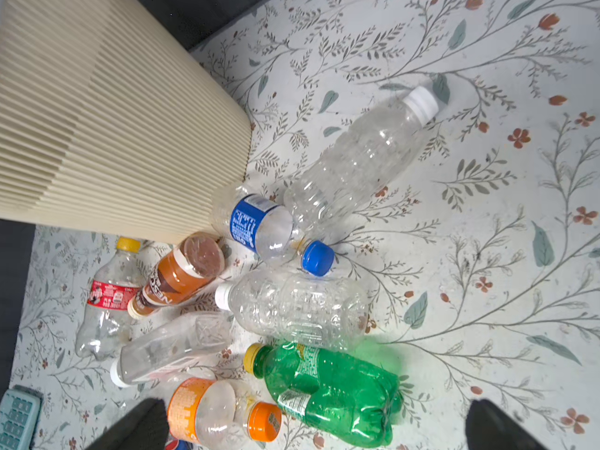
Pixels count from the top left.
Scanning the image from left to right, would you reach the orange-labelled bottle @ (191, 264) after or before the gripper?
Before
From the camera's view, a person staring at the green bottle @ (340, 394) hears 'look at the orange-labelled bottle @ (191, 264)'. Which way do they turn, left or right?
Left
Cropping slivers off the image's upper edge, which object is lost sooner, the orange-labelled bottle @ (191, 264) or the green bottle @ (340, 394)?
The orange-labelled bottle
